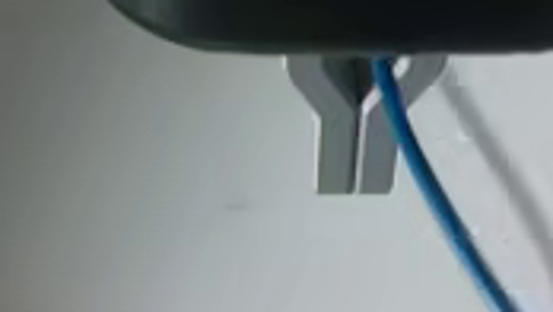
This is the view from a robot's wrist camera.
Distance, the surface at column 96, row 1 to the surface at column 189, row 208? Around 52 centimetres
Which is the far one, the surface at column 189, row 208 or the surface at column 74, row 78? The surface at column 74, row 78
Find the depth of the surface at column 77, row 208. Around 164 centimetres
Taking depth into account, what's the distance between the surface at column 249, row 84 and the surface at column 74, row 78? Around 42 centimetres
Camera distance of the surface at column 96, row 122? Around 169 centimetres
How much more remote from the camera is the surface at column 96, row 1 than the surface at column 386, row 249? Around 53 centimetres
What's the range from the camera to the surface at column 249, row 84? Around 151 centimetres
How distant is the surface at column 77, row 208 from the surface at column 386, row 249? Around 61 centimetres
